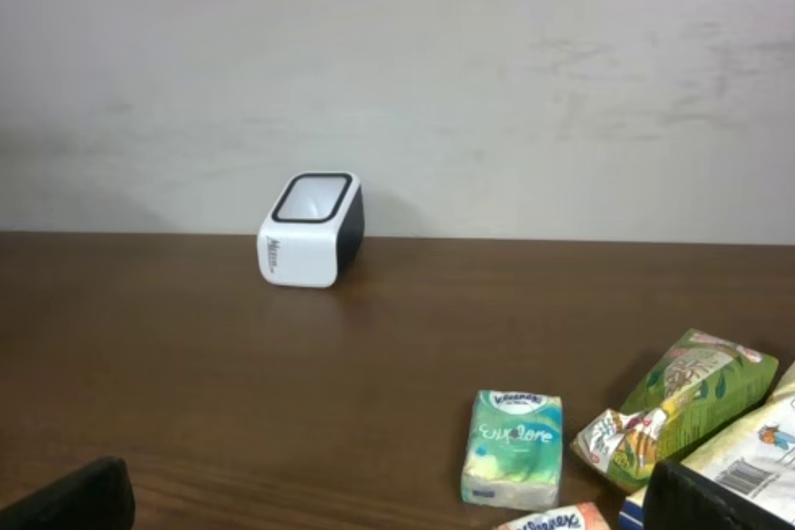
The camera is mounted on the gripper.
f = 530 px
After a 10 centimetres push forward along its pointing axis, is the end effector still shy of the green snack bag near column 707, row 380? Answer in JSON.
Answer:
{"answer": true}
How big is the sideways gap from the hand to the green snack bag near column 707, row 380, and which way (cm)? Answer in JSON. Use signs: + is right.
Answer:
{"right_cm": 17.6}
